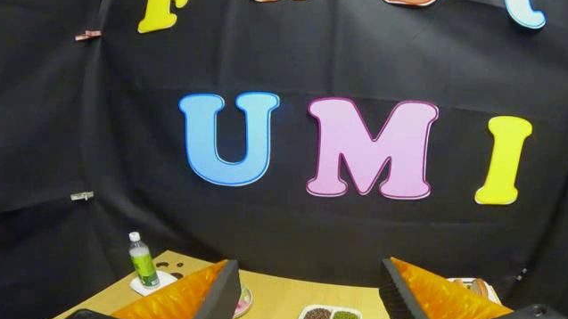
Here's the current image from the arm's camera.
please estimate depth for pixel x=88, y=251 95.4 cm
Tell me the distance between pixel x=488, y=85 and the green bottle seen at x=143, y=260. 108.7 cm
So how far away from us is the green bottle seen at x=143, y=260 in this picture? 71.3 cm
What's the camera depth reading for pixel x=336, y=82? 71.5 cm
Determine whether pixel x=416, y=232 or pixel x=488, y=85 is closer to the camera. pixel x=488, y=85
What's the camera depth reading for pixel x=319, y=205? 79.1 cm
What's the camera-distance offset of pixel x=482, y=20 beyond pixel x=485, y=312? 49.4 cm
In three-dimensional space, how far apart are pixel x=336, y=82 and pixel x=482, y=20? 47.5 cm
